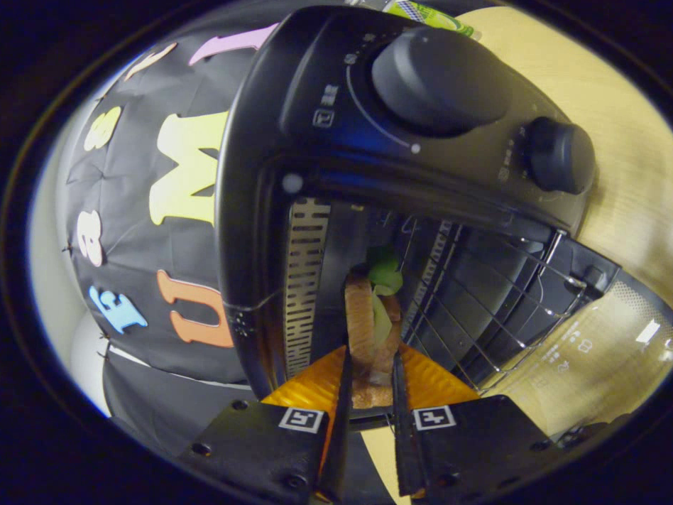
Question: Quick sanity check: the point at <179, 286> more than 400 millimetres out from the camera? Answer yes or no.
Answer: Yes.

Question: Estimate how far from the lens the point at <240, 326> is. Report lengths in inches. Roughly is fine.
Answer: The point at <240, 326> sits about 3 inches away.

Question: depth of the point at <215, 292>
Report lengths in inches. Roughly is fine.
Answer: I'd estimate 22 inches.

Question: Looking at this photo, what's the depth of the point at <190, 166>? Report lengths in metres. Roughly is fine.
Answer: Maybe 0.46 metres.

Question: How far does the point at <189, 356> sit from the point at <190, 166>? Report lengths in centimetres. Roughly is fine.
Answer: Just about 75 centimetres.

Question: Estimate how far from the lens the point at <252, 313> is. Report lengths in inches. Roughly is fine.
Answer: The point at <252, 313> sits about 3 inches away.

